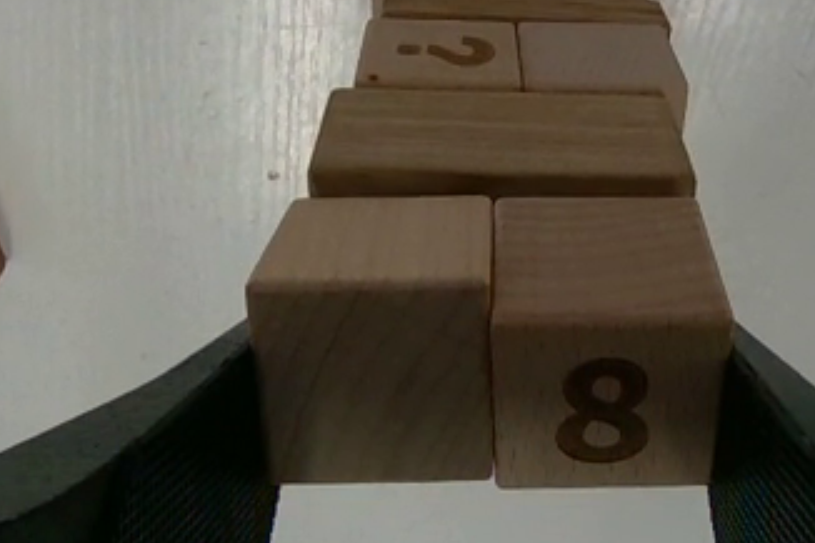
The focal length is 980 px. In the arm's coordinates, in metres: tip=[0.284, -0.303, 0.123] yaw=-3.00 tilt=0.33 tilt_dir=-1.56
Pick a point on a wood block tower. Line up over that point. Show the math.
Wood block tower: at (493, 286)
Where the gripper would land: (497, 322)
Offset right in the picture ≈ -0.001 m
Offset up in the picture ≈ 0.017 m
Picture right, in the arm's axes = (cos(yaw), sin(yaw)) = (cos(-3.00), sin(-3.00)) = (-0.990, -0.141)
Picture up, in the arm's axes = (-sin(yaw), cos(yaw)) = (0.141, -0.990)
Move = offset right × picture right + offset up × picture up = -0.001 × (-0.990, -0.141) + 0.017 × (0.141, -0.990) = (0.003, -0.017) m
Target = tip + move = (0.284, -0.303) + (0.003, -0.017) = (0.287, -0.320) m
Distance to move = √(0.003² + (-0.017)²) = 0.017 m
Lined up before moving (within 0.02 m)? 0.017 < 0.02, so yes
